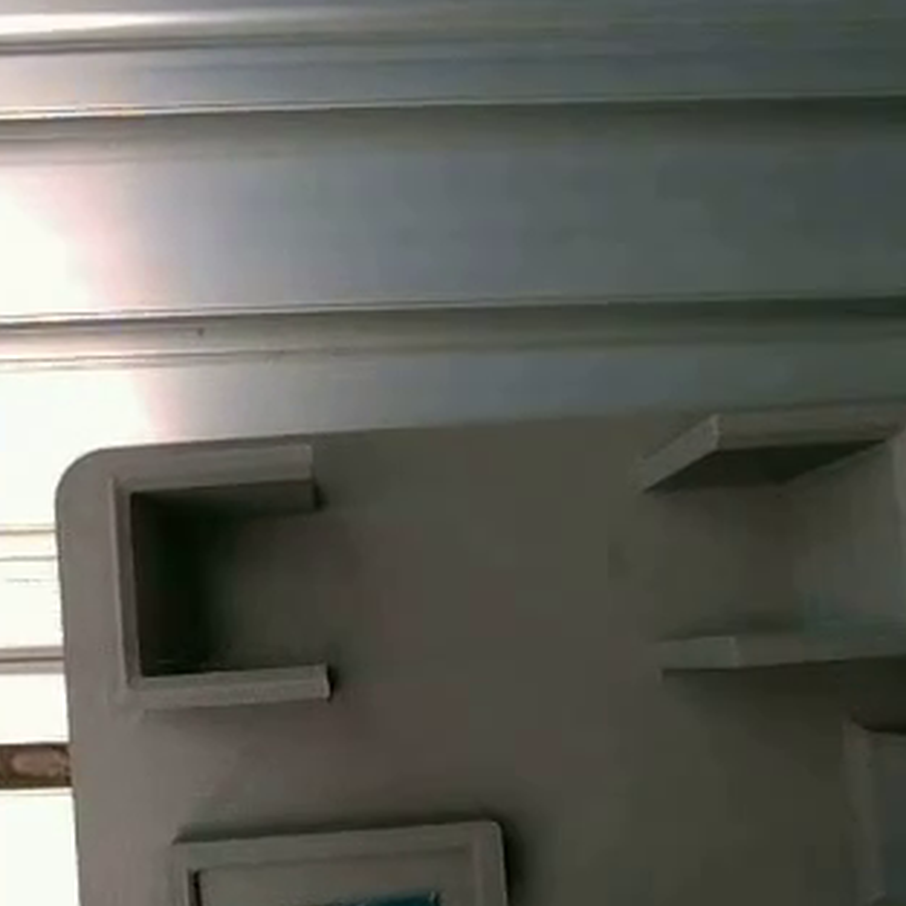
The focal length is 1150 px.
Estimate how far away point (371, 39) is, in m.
0.222
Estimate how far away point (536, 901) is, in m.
0.208
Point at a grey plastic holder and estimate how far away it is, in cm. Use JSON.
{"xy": [814, 502], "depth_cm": 20.1}
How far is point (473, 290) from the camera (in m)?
0.220
